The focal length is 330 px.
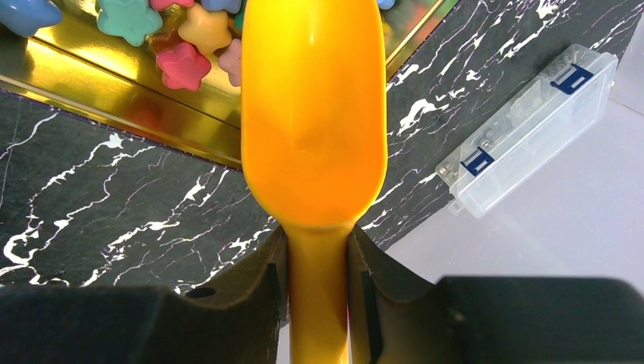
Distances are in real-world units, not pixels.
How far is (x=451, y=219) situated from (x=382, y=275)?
1.542 feet

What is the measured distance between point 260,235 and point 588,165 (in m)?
0.475

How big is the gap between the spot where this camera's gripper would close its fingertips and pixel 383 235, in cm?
32.7

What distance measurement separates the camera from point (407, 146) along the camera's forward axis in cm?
32.8

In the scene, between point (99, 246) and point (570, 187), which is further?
point (570, 187)

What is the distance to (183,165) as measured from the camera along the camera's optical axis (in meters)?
0.215

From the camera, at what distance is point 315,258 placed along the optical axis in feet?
0.399

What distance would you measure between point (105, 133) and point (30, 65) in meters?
0.065

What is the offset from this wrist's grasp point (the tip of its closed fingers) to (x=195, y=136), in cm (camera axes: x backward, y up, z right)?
(-0.4, 4.2, -5.7)

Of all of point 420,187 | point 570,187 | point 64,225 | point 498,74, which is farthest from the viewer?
point 570,187

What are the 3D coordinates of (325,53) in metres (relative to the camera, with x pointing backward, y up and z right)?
(-0.139, 0.056, 0.001)

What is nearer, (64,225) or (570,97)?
(64,225)

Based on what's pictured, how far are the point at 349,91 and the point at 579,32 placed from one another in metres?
0.339

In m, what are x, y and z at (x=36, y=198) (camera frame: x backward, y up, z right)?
(-0.183, -0.007, -0.161)

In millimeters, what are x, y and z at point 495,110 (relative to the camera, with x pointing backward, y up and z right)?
(-362, 83, 191)

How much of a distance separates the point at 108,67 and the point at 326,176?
112mm

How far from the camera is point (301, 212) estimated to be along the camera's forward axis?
0.126 m

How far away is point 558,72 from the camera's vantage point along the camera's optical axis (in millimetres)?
331

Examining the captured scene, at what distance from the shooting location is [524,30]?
0.289 meters

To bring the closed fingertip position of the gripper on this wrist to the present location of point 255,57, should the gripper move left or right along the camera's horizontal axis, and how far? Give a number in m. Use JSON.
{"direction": "left", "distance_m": 0.025}

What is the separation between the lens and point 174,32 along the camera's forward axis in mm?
149

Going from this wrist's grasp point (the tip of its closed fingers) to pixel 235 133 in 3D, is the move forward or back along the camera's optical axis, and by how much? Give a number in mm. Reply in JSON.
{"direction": "forward", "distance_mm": 45}

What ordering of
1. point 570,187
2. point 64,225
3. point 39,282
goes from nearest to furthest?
point 64,225, point 39,282, point 570,187

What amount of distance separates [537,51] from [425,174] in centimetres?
16.5

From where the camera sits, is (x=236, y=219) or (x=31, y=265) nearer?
(x=31, y=265)

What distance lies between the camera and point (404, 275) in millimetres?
83

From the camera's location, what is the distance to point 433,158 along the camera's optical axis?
374 millimetres
